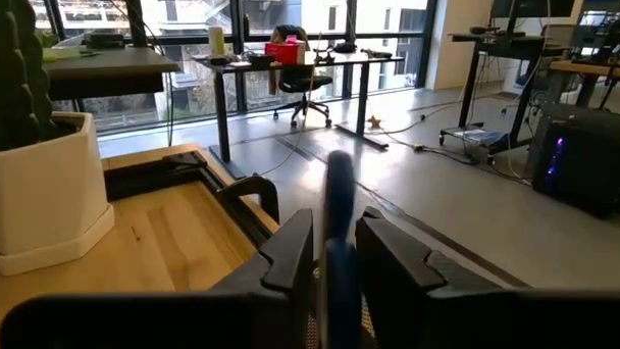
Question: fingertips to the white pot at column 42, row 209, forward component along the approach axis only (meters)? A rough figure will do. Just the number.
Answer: 0.20

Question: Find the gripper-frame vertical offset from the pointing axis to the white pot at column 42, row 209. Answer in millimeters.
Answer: down 100

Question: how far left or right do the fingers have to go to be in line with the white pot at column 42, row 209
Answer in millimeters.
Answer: left 274

